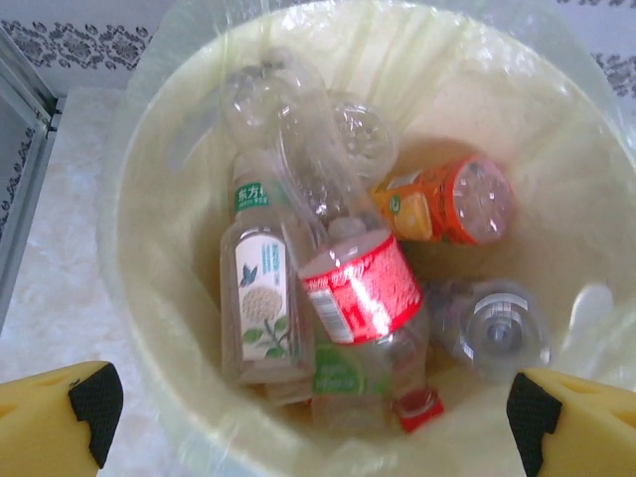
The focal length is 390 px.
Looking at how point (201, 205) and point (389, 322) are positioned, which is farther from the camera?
point (201, 205)

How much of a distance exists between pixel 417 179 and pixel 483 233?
0.210ft

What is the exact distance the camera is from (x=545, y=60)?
24.1cm

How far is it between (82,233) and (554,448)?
0.523m

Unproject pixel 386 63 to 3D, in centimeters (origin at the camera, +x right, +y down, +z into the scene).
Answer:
(5.2, -12.4, 27.0)

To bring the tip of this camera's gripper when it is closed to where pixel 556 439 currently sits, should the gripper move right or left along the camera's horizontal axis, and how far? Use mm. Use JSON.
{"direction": "right", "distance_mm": 48}

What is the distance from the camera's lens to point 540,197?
0.857 ft

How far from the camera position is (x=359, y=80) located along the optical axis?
11.01 inches

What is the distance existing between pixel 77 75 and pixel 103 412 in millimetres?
584

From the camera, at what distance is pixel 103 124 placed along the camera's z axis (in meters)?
0.535

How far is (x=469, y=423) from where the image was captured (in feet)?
0.553

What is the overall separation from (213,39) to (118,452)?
0.406 m

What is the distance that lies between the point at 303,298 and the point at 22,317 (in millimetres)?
382

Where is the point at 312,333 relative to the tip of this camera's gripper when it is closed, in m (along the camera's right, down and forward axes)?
(0.000, 0.025, 0.160)

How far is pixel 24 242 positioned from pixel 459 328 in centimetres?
51.8

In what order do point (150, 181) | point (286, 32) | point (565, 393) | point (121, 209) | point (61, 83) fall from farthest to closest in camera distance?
point (61, 83), point (286, 32), point (150, 181), point (121, 209), point (565, 393)

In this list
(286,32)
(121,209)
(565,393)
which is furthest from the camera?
(286,32)

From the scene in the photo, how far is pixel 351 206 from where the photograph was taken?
242 millimetres

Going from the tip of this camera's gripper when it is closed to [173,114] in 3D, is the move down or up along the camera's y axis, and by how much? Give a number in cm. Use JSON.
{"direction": "up", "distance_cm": 9.9}

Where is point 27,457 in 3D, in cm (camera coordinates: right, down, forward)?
(-4.8, 3.6, 6.5)

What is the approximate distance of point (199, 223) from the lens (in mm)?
254

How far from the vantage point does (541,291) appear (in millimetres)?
249

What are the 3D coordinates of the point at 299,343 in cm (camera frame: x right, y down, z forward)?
(-0.7, 6.2, 24.1)

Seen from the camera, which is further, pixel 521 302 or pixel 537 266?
pixel 537 266

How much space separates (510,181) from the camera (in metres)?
0.282

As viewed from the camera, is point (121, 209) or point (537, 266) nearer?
point (121, 209)

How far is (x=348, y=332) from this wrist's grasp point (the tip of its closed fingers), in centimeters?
12.8
